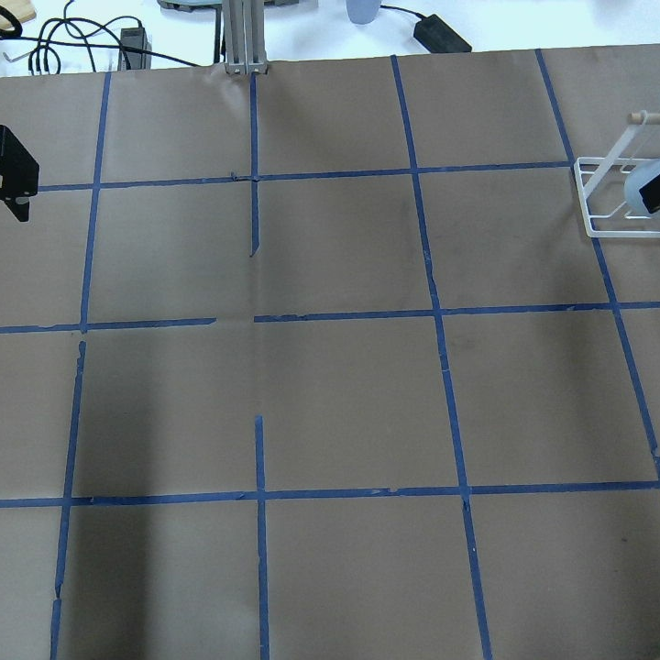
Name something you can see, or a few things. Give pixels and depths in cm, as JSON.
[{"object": "black power adapter", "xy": [432, 32], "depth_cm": 116.6}, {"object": "blue cup on desk", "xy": [362, 12], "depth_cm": 119.1}, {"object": "aluminium frame post", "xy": [245, 25], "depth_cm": 97.6}]
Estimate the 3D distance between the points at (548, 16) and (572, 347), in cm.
71.9
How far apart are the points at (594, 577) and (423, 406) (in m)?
0.27
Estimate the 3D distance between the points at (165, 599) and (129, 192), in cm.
58.3
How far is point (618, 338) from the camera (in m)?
0.84
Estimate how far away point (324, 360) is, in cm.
85.7
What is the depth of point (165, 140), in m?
1.03
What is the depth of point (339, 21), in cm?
121.8
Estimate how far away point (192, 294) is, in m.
0.91
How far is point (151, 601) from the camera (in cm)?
74.2
